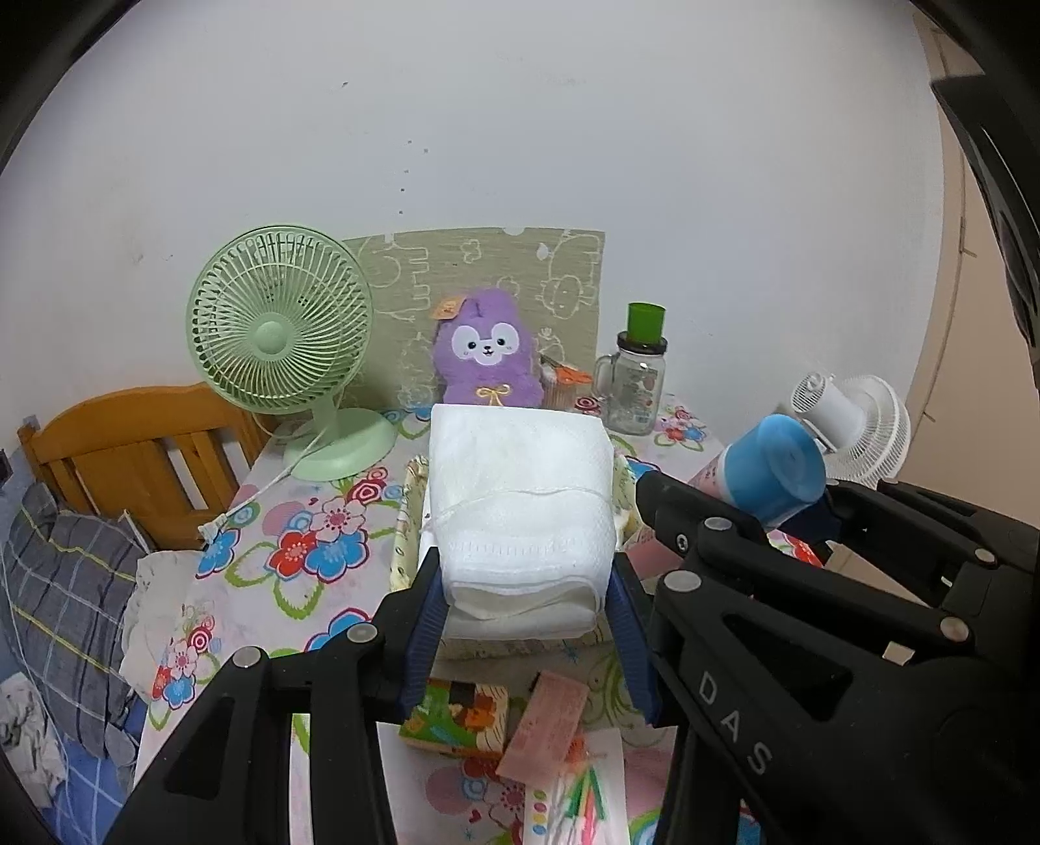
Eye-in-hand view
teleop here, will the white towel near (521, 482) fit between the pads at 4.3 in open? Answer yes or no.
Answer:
Yes.
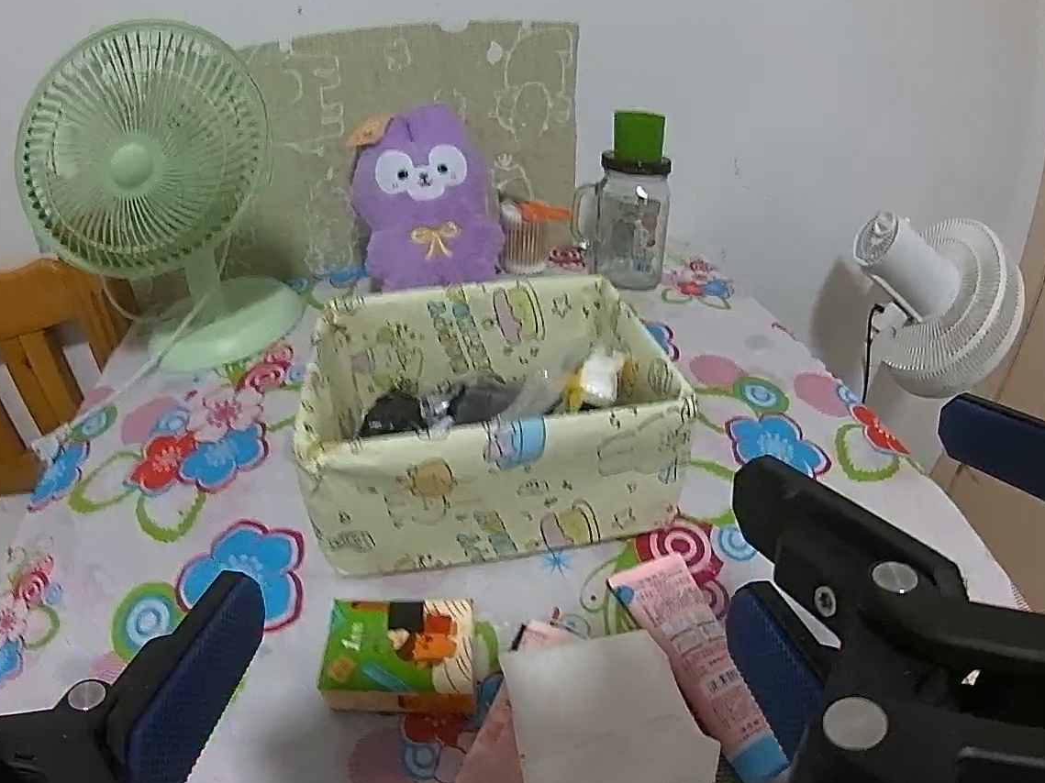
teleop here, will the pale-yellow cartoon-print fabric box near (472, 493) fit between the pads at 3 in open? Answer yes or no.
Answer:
No.
